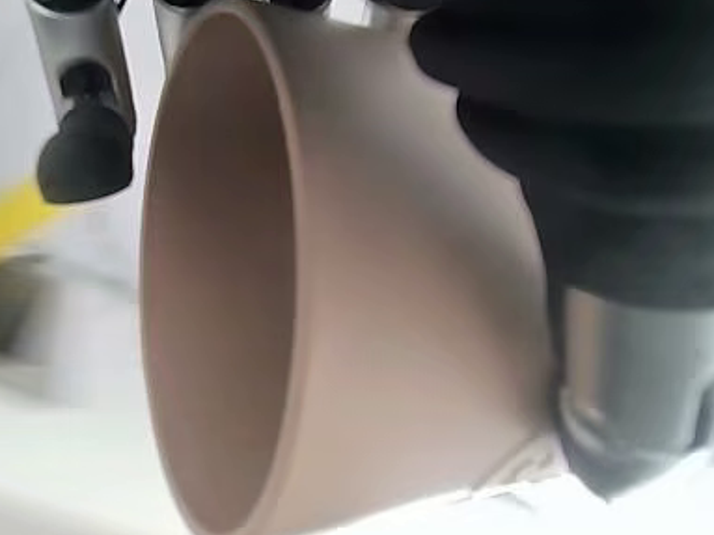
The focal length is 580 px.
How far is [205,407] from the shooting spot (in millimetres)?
136

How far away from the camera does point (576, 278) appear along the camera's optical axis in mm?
73

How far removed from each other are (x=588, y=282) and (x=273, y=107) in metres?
0.085

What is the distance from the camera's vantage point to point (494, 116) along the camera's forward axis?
0.068 metres

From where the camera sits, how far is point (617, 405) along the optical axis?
0.083 metres

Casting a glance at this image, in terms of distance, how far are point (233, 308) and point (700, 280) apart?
0.108 m

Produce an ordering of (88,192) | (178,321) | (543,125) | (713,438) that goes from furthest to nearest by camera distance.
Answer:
(178,321), (88,192), (713,438), (543,125)

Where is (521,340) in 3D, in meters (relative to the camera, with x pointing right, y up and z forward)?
(0.024, -0.010, 0.089)

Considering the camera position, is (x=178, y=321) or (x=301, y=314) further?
(x=178, y=321)

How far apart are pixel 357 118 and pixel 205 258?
0.257ft

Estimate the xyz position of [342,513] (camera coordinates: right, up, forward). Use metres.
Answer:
(-0.003, -0.036, 0.089)

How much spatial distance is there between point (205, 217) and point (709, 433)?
110mm

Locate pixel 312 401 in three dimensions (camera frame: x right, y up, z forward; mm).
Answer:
(-6, -17, 74)

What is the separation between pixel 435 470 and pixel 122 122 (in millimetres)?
95

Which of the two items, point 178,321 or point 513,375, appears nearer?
point 513,375

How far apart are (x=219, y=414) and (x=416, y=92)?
0.087 metres

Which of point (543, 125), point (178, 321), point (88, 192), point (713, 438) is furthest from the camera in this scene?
point (178, 321)

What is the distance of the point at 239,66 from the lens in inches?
4.70

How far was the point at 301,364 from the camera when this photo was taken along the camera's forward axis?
0.074 meters

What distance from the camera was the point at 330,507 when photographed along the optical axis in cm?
8.6

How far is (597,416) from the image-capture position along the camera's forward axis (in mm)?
87

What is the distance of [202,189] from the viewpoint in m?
0.142

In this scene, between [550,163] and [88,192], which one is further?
[88,192]
